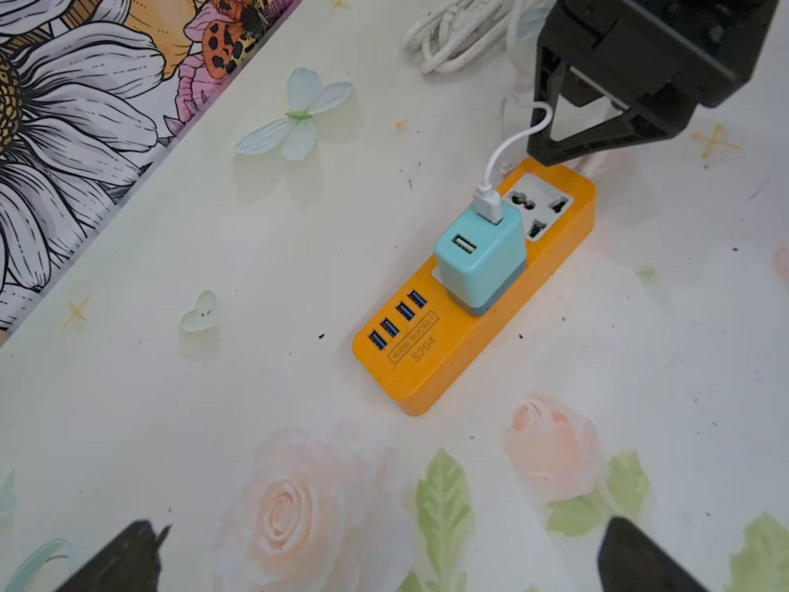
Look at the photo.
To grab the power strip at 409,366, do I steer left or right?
right
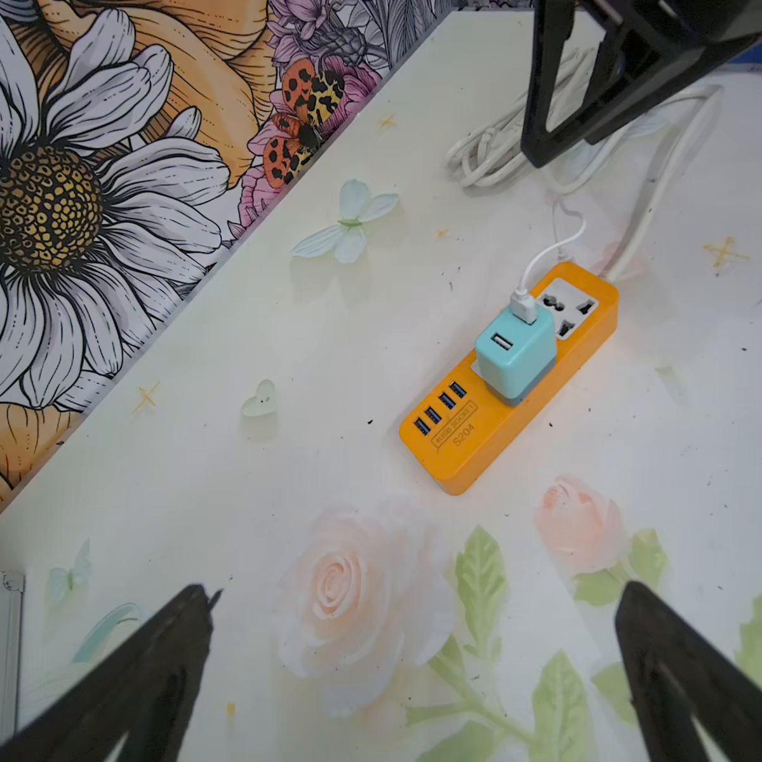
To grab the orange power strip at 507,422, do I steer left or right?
right
